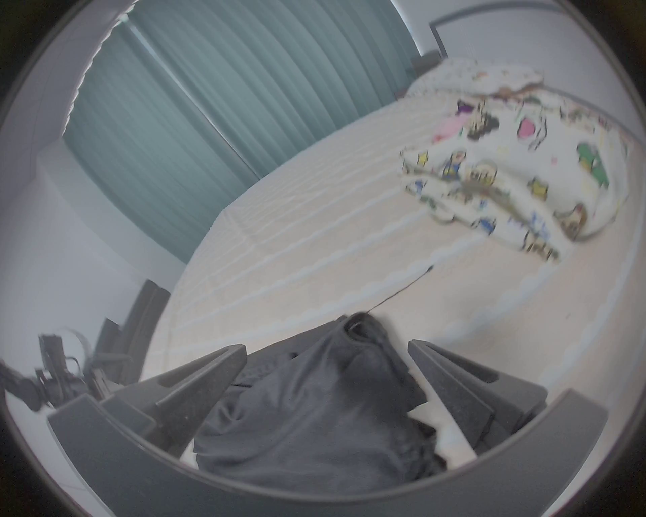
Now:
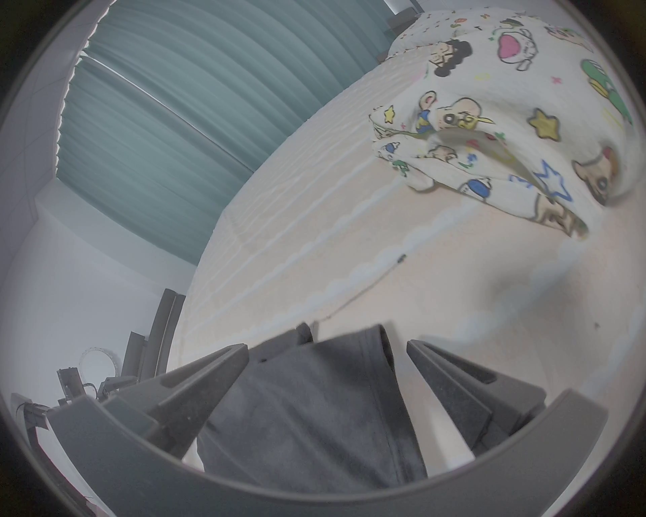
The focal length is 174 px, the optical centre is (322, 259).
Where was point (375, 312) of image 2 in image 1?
[410, 308]
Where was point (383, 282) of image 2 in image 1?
[415, 286]
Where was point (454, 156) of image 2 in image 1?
[470, 199]
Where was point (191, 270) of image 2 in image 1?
[176, 264]
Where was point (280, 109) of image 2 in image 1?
[297, 123]
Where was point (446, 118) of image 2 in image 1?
[472, 175]
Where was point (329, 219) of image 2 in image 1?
[360, 233]
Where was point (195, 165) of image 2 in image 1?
[203, 160]
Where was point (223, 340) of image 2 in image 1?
[232, 335]
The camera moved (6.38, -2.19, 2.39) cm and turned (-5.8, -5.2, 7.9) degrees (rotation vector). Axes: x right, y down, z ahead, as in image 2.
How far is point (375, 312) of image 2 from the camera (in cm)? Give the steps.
Same point in image 1: (410, 308)
Lens distortion: too large to triangulate
Depth ≈ 12.7 cm
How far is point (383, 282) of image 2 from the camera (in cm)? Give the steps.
Same point in image 1: (415, 286)
Lens distortion: too large to triangulate
Depth ≈ 13.4 cm
